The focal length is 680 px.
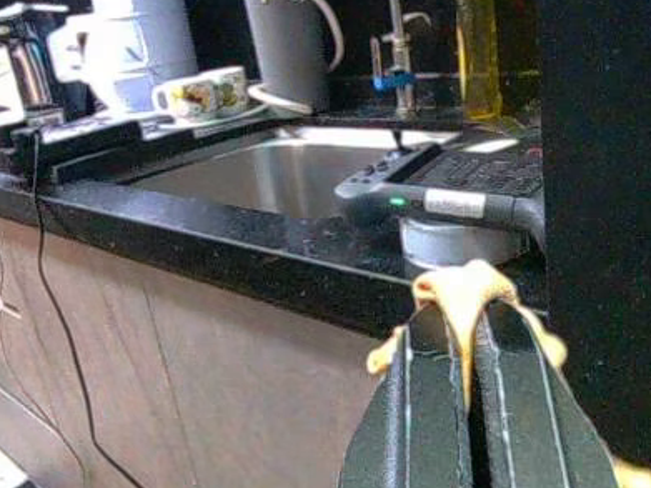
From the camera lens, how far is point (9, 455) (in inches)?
54.70

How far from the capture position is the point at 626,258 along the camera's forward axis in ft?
0.97

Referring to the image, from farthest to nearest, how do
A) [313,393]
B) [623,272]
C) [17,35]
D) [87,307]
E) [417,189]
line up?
1. [17,35]
2. [87,307]
3. [313,393]
4. [417,189]
5. [623,272]

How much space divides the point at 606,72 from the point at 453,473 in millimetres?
250

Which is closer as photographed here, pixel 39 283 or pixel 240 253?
pixel 240 253

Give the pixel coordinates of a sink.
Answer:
(270, 175)

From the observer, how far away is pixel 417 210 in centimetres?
48.8

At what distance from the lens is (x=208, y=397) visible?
31.03 inches

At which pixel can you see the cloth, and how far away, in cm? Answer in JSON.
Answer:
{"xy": [467, 292], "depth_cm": 10.2}

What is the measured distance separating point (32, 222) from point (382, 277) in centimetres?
64.7

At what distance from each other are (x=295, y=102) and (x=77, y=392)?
56.7cm

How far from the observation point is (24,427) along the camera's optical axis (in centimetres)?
126.3

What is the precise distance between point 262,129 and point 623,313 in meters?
0.89

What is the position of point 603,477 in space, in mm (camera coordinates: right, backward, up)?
(29, -71, -25)

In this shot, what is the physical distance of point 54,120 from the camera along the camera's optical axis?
1.36 metres

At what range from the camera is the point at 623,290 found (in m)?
0.30

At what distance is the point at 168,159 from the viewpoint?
101.0cm

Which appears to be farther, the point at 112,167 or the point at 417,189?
the point at 112,167

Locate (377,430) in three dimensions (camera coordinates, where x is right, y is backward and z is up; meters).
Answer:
(0.006, -0.080, -0.022)
